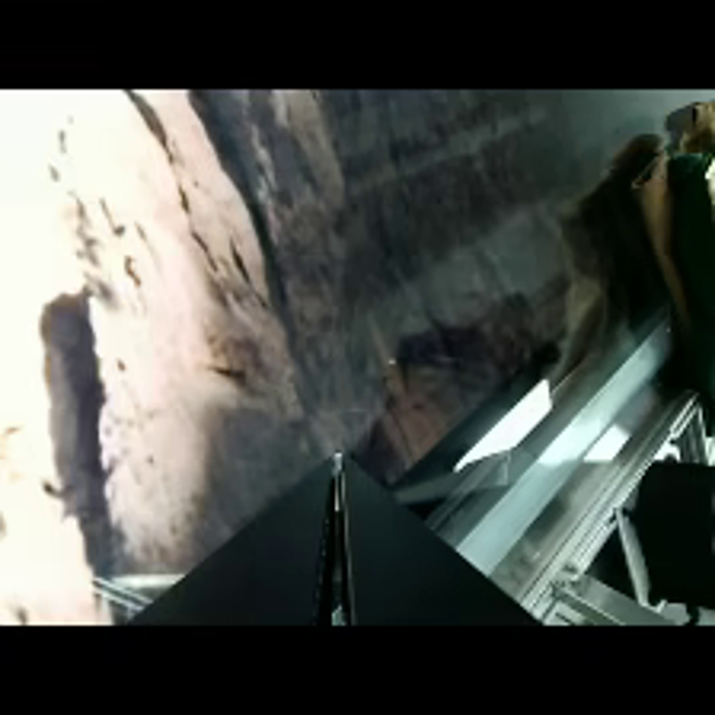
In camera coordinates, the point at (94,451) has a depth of 37.9 cm.
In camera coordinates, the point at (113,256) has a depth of 38.2 cm.
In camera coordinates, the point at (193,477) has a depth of 41.9 cm.
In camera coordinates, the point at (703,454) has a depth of 89.3 cm.
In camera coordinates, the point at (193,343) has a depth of 41.7 cm.
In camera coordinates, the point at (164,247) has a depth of 40.2 cm.
